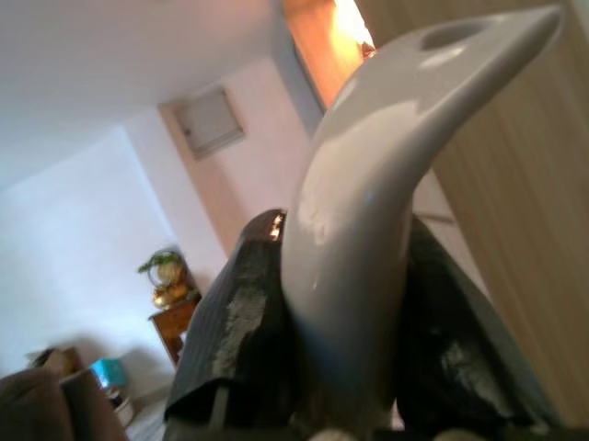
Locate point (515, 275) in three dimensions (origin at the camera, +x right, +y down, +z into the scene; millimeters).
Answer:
(539, 147, 902)

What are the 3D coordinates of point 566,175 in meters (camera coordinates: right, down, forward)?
(0.641, -0.093, 0.873)

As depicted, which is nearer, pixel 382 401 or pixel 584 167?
pixel 382 401

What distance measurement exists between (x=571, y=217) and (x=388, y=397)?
103.9 cm

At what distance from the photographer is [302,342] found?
0.198ft

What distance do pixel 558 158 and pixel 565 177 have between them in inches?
1.95

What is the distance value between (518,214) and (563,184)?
123 mm

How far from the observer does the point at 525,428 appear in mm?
61

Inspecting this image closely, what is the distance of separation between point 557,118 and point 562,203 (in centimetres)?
20.2

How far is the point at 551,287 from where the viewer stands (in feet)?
2.95

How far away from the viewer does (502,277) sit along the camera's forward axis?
90.4cm

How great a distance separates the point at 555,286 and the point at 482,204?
0.889 feet

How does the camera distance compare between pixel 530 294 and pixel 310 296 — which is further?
pixel 530 294

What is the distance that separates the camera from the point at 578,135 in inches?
33.99

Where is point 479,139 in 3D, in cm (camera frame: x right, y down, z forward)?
(43.9, -18.2, 87.8)

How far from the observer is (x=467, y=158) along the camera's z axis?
0.88 metres

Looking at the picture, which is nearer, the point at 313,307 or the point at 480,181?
the point at 313,307

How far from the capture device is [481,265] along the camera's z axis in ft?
2.97

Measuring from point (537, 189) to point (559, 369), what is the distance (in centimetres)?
45.8

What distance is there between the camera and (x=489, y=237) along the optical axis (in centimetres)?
89.6

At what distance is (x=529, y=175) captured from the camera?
878 mm
